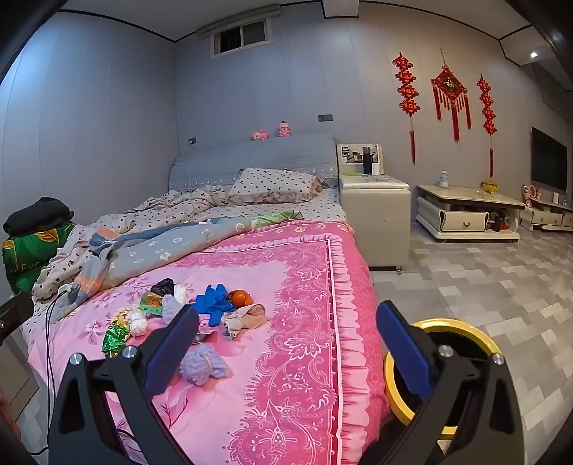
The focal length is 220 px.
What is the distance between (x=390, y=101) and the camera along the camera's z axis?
1881 millimetres

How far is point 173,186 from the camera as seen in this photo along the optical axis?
2.40 m

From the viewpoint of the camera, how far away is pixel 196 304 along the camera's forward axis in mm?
487

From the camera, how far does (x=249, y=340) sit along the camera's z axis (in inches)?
14.11

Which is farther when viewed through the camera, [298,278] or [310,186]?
[310,186]

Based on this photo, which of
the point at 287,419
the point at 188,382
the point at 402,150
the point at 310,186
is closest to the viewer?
the point at 287,419

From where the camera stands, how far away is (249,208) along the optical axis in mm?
1708

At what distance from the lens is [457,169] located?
1.96 metres

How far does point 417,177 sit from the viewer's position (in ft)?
7.03

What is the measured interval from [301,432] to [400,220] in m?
1.35

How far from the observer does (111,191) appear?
1.58m

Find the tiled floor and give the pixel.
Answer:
[484,279]

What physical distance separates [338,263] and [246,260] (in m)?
0.29

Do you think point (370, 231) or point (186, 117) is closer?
point (370, 231)

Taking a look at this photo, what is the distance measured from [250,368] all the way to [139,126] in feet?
8.84

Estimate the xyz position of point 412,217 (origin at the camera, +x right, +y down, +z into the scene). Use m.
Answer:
(1.502, -0.314, 2.318)

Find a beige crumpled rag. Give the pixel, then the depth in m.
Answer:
[247,318], 0.394 m

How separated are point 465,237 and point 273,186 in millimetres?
1889

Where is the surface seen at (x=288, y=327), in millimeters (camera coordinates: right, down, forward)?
(3, 152, 383)
